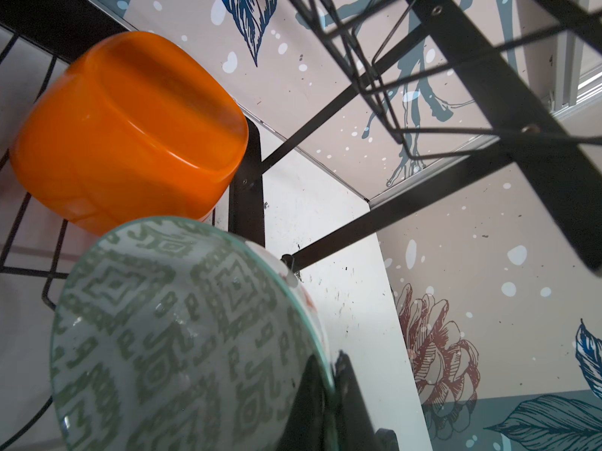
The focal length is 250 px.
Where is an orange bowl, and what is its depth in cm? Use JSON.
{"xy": [130, 146], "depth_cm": 12.7}
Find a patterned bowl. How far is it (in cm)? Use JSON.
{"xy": [188, 332], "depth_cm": 13.1}
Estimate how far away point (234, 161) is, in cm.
16.5
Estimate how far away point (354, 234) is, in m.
0.14
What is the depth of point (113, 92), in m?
0.12
